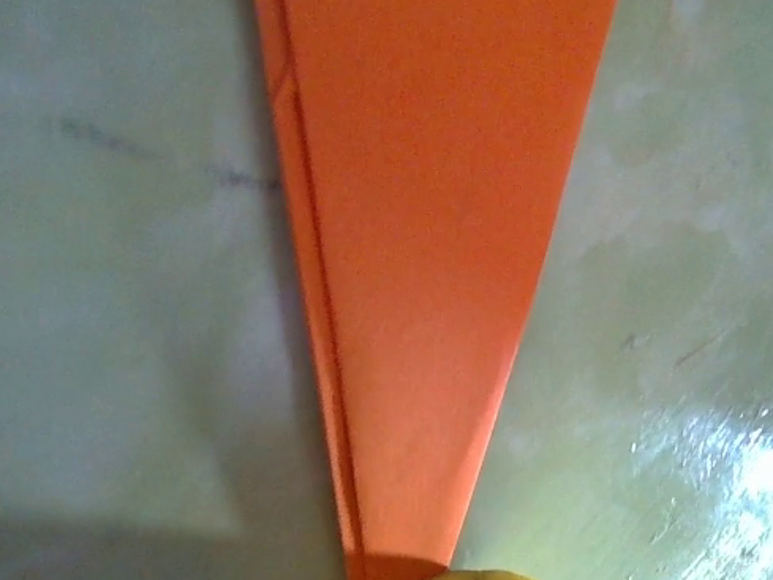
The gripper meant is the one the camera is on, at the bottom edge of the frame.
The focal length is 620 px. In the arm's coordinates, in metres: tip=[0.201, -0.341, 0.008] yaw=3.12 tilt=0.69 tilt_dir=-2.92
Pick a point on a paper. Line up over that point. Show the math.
Paper: at (424, 259)
Going straight down, the gripper lands at: (476, 563)
Offset right in the image ≈ -0.011 m
Offset up in the image ≈ 0.048 m
Image right, in the arm's axes = (cos(yaw), sin(yaw)) = (cos(3.12), sin(3.12)) = (-1.000, 0.022)
Image up, in the arm's axes = (-sin(yaw), cos(yaw)) = (-0.022, -1.000)
Move = offset right × image right + offset up × image up = -0.011 × (-1.000, 0.022) + 0.048 × (-0.022, -1.000) = (0.010, -0.048) m
New position = tip + move = (0.201, -0.341) + (0.010, -0.048) = (0.211, -0.389) m
Distance to move = √(0.010² + (-0.048)²) = 0.049 m
Lined up already (within 0.02 m)? 0.049 ≥ 0.02, so no
